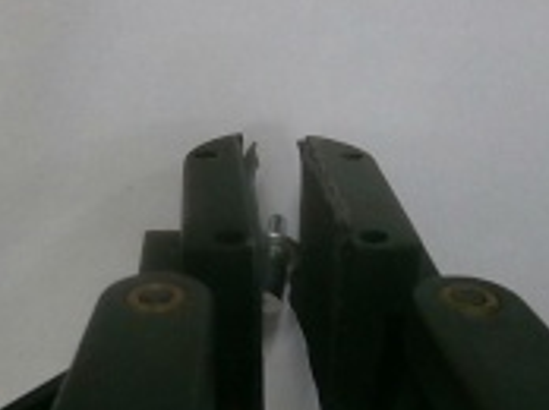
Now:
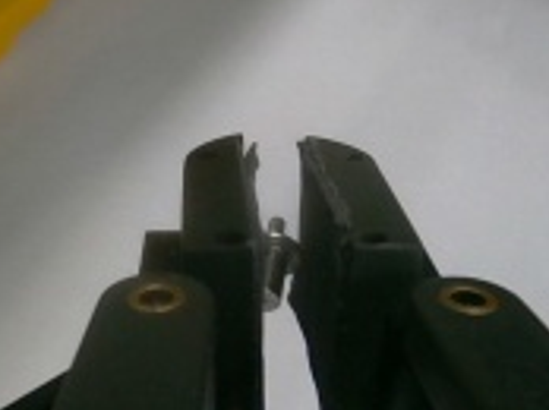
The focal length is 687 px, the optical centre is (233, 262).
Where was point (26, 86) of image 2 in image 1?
out of view
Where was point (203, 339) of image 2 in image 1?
on the gripper
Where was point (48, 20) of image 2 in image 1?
out of view
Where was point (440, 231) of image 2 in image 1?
[421, 97]
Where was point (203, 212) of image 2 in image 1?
on the gripper
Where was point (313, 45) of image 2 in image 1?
out of view
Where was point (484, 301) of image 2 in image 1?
on the gripper
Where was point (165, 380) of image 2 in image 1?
on the gripper
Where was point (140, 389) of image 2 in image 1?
on the gripper
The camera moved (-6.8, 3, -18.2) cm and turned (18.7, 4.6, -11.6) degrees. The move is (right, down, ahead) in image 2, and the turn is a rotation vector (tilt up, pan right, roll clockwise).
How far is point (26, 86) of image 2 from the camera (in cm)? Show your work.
Match in image 1: out of view, so can't triangulate
Depth by eye ~ 28.9 cm
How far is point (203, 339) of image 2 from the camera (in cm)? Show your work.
Match in image 1: it moves with the camera, so can't triangulate
Depth by eye ~ 7.4 cm
